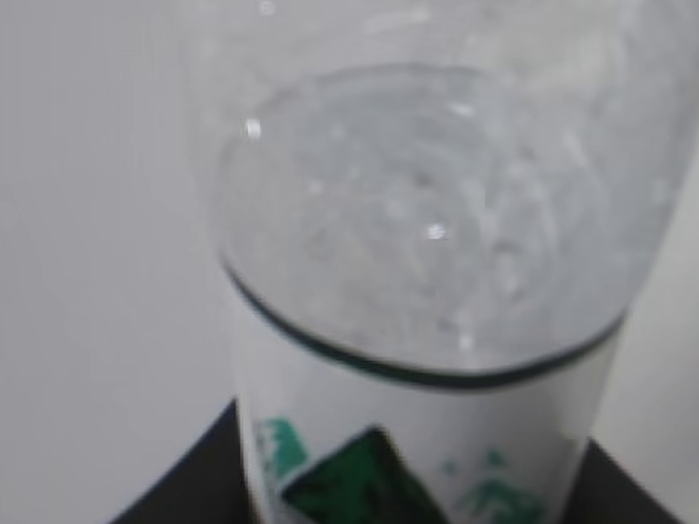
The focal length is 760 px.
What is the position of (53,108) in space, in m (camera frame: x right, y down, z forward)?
(-0.128, -0.067, 0.333)

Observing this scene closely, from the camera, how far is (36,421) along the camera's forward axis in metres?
0.322

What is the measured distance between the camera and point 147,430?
0.336 meters

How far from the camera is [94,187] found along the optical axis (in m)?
0.335

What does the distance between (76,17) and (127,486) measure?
0.670ft

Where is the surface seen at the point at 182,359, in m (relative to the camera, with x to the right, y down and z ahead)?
(-0.073, 0.042, 0.339)

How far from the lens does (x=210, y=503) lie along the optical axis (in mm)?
85

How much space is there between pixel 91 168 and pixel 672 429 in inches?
9.90

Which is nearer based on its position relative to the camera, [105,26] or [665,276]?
[665,276]

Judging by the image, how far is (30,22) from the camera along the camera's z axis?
0.335 metres

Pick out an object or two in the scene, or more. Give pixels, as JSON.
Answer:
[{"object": "bottle", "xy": [433, 259]}]

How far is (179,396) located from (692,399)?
0.210 meters

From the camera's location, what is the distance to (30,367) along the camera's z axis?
0.323m

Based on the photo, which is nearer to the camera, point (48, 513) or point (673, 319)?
point (673, 319)

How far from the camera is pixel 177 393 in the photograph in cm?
33.9

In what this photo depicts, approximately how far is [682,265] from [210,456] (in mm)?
206

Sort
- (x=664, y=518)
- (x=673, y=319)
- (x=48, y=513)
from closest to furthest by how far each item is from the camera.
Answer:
1. (x=664, y=518)
2. (x=673, y=319)
3. (x=48, y=513)

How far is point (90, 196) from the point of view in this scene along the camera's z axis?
33.4 cm
